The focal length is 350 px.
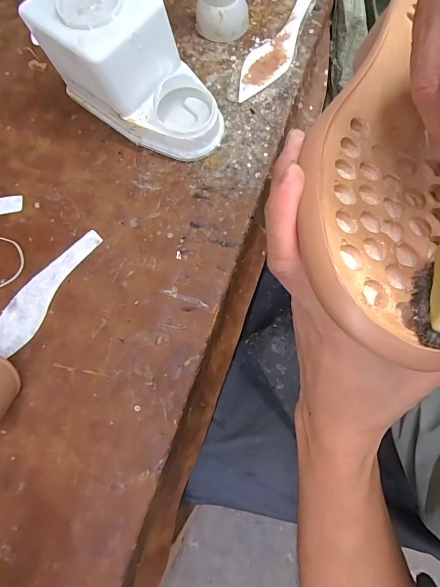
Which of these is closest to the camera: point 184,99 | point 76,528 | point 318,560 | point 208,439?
point 318,560

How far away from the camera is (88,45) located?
1.060 ft

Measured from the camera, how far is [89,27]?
1.071 feet

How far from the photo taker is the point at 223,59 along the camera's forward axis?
1.429 feet

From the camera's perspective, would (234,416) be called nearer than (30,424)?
No

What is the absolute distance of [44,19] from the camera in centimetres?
33.2

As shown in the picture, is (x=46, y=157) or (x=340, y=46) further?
(x=340, y=46)

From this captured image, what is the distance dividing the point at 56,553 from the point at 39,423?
0.112 m

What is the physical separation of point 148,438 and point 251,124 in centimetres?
36.6

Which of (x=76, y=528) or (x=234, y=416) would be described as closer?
(x=76, y=528)

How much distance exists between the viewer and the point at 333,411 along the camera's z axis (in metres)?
0.179

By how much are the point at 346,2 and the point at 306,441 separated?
1.850 ft

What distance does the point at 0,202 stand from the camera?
1.416 feet

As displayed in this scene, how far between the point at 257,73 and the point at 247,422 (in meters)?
0.446

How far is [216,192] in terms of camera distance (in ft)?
1.332

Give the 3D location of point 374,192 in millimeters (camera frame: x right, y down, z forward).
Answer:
(75, -49, 159)

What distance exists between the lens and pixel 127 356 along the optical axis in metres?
0.383

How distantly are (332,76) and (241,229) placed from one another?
351 millimetres

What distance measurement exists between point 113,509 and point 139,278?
217mm

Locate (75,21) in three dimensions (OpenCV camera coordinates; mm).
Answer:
(-138, -263, 331)

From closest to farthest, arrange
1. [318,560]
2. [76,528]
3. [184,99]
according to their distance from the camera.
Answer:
[318,560] < [76,528] < [184,99]

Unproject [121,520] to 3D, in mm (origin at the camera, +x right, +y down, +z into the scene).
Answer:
(-86, 203, 356)

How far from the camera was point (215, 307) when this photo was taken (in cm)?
38.1
